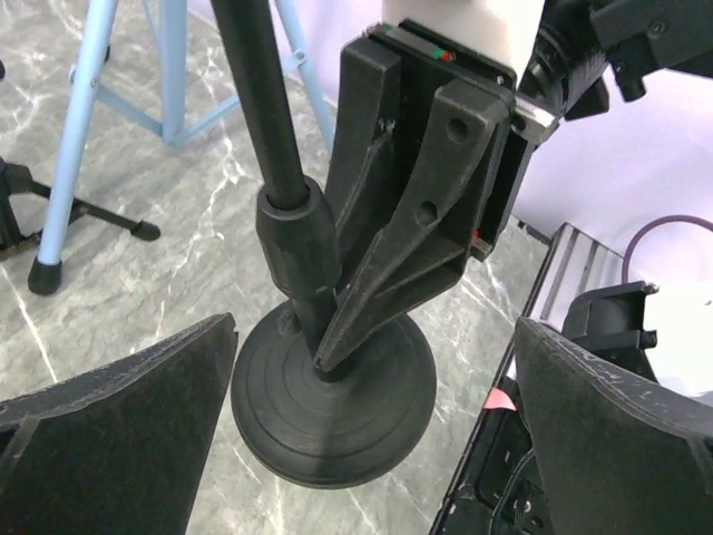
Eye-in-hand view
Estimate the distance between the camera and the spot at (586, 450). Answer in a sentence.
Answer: I'd say 0.091m.
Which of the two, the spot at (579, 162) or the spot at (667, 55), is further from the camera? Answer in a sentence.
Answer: The spot at (579, 162) is farther.
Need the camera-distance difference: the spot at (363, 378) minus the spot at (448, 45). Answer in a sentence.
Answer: The gap is 0.079m.
